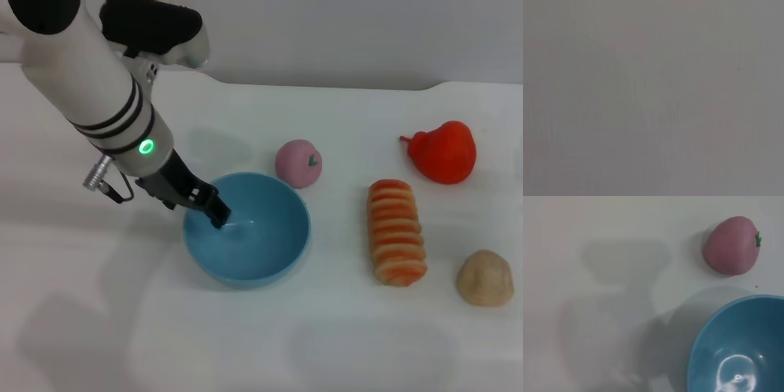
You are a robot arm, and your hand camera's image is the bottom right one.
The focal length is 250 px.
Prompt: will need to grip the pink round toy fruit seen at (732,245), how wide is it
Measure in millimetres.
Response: Just about 59mm.

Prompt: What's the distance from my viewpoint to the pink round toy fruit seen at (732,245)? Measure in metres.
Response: It's 0.259m away.

